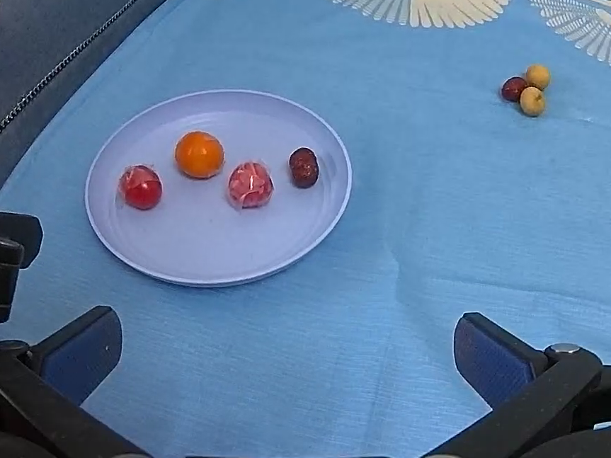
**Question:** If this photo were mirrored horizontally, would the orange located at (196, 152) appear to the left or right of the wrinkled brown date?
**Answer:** right

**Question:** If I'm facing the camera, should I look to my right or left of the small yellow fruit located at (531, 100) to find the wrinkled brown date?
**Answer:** right

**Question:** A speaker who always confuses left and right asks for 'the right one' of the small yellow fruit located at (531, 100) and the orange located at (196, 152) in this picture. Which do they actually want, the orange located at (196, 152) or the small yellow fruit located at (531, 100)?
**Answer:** the orange

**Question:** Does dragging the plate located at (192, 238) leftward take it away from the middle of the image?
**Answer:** yes

